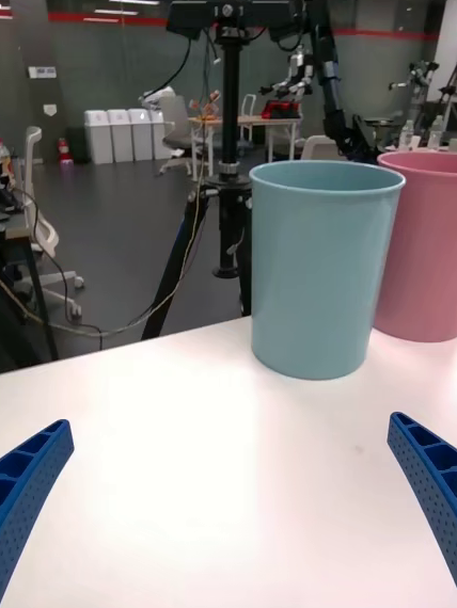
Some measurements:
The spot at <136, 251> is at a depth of 314.1 cm.
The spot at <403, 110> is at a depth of 750.6 cm.
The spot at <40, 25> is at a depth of 526.8 cm.
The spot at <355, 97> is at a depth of 720.8 cm.
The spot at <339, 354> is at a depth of 47.7 cm.
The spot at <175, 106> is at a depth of 525.0 cm.
